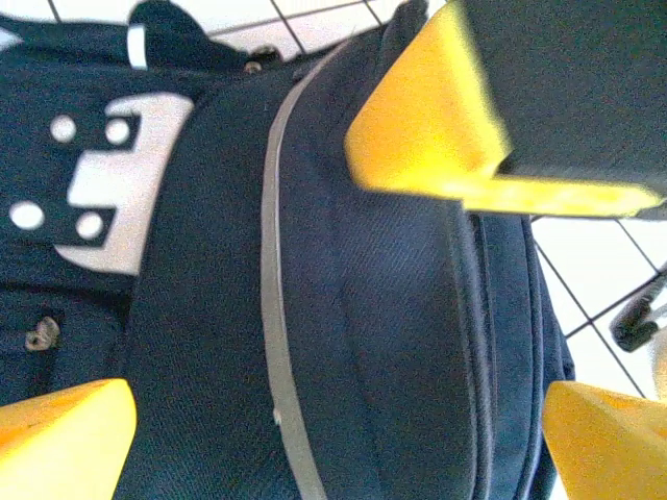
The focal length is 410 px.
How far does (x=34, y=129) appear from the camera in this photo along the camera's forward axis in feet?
0.796

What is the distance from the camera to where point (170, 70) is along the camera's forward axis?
268 millimetres

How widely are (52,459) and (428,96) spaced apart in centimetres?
9.4

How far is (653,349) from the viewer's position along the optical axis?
1.158 ft

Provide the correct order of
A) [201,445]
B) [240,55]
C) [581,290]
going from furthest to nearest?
1. [581,290]
2. [240,55]
3. [201,445]

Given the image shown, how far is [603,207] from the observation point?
9.6 centimetres

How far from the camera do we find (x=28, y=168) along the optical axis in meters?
0.233

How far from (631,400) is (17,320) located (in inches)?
9.73

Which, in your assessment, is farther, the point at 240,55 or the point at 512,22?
the point at 240,55

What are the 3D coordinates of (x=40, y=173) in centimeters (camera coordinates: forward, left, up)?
(23.3, 16.6, 4.5)

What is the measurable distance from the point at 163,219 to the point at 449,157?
6.47 inches

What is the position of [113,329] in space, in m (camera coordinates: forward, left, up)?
(0.198, 0.106, -0.037)

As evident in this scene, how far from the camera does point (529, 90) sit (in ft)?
0.238

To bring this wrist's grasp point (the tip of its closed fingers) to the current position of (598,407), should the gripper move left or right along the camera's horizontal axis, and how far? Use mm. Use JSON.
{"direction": "right", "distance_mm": 49}

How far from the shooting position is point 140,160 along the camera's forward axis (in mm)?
233

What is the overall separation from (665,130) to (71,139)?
276 millimetres

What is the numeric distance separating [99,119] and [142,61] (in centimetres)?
6.9

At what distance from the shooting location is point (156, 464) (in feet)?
0.508

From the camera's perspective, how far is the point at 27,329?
20.1 centimetres

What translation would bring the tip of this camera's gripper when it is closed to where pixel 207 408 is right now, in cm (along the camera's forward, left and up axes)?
(6.4, 4.9, -2.6)

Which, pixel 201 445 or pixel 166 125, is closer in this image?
pixel 201 445

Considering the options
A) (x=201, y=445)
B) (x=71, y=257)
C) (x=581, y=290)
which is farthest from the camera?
(x=581, y=290)

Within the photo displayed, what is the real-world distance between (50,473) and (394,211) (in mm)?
93

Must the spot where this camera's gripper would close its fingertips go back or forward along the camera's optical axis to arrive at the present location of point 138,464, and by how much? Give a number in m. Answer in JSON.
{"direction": "forward", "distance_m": 0.063}

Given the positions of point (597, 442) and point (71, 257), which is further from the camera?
point (71, 257)

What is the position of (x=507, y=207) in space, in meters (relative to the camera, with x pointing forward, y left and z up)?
(0.109, -0.047, 0.012)

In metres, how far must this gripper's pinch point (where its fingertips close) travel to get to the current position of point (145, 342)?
0.119
